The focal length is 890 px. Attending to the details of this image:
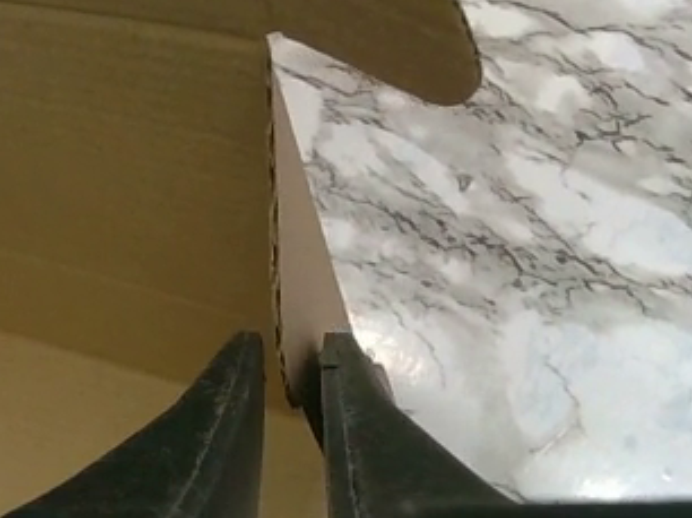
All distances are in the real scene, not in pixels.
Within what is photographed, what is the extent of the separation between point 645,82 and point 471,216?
3.04 inches

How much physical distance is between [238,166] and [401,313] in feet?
0.453

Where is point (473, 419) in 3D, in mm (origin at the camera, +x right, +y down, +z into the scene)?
(40, 50, 281)

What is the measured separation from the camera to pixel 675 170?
0.297 metres

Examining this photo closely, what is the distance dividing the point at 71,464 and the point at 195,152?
0.466 ft

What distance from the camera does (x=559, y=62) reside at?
0.313m

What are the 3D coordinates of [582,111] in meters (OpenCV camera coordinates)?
(0.081, -0.051, 0.307)

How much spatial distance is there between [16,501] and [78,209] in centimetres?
11.3

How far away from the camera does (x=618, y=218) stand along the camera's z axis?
294 millimetres

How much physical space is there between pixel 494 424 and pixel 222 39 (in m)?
0.178

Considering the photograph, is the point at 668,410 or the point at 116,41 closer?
the point at 116,41

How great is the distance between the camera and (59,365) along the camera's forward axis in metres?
0.279

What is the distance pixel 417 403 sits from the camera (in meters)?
0.284

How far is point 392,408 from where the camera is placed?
108 mm

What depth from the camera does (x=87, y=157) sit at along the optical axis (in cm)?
18.1

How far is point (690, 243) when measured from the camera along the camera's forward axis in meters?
0.289

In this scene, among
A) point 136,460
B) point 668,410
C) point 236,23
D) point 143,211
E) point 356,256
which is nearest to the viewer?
point 136,460

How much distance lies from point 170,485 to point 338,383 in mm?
35

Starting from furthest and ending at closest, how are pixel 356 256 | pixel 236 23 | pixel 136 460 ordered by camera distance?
1. pixel 356 256
2. pixel 236 23
3. pixel 136 460

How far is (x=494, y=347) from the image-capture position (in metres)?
0.287

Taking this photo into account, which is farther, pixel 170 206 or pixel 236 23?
pixel 170 206

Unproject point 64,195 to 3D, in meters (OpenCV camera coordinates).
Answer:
(-0.063, -0.014, 0.198)

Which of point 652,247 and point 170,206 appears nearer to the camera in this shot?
point 170,206
